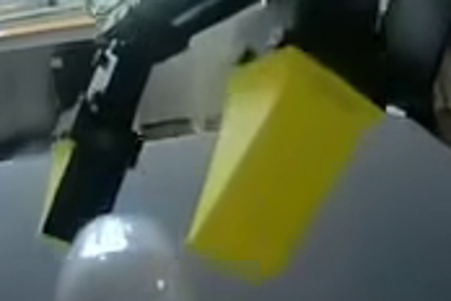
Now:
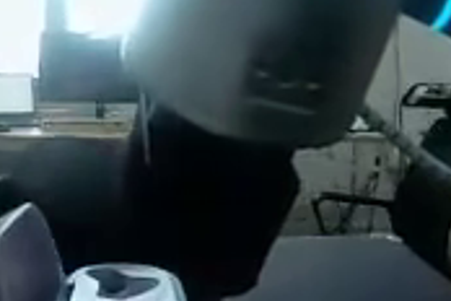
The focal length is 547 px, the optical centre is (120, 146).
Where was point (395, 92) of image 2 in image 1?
out of view
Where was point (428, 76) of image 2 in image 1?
out of view
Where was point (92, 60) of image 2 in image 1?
out of view
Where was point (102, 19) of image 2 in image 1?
out of view
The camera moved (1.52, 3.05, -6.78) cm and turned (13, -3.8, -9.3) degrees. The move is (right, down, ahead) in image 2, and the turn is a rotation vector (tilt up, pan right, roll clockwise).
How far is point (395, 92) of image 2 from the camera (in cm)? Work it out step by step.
Same point in image 1: out of view, so can't triangulate
Depth ≈ 273.4 cm
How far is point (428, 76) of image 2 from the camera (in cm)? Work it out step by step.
Same point in image 1: out of view, so can't triangulate
Depth ≈ 266.8 cm
